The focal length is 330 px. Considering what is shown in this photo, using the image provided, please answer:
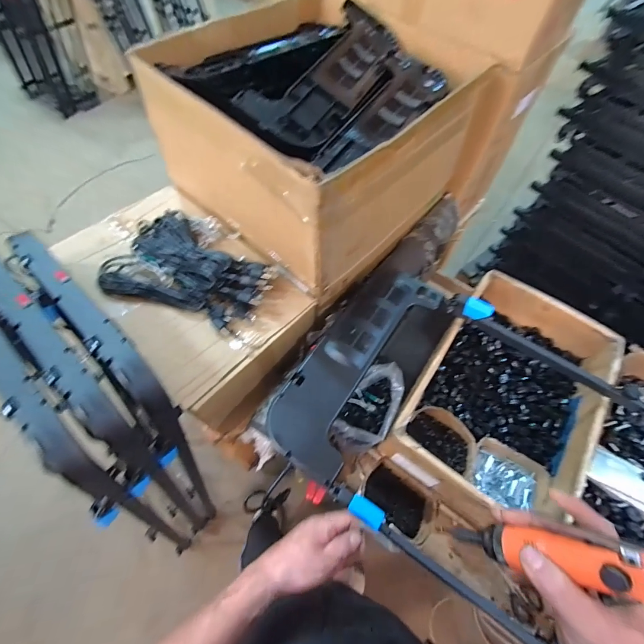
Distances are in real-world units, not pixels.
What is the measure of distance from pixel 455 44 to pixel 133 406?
1000 mm

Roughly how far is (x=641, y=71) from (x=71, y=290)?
5.757 feet

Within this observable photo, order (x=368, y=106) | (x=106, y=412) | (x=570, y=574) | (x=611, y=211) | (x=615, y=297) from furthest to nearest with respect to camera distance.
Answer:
(x=615, y=297) > (x=611, y=211) > (x=368, y=106) > (x=106, y=412) > (x=570, y=574)

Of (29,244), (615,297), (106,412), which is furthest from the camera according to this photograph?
(615,297)

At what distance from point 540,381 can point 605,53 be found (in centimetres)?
111.4

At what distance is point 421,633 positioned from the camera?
104.4cm

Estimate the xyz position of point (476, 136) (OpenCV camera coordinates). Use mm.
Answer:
(388, -464, 848)

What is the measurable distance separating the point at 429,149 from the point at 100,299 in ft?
2.497

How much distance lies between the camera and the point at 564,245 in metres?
1.467

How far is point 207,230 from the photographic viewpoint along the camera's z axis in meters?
0.794

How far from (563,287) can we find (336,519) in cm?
162.7

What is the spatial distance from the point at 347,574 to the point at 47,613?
1142 mm

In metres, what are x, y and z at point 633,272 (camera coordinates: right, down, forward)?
(1.221, -0.189, 1.311)

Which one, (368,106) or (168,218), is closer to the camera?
(368,106)

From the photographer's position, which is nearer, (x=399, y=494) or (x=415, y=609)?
(x=399, y=494)

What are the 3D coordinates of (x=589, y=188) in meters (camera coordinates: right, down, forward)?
(1.013, -0.505, 1.274)

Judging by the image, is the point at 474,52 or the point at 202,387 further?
the point at 474,52

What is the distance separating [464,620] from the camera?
106.6 cm

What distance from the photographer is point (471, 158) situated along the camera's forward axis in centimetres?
91.6

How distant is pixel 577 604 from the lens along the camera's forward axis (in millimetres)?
278

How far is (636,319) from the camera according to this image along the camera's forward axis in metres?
1.379

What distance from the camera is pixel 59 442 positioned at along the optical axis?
45.4cm

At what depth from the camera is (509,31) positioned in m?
0.703
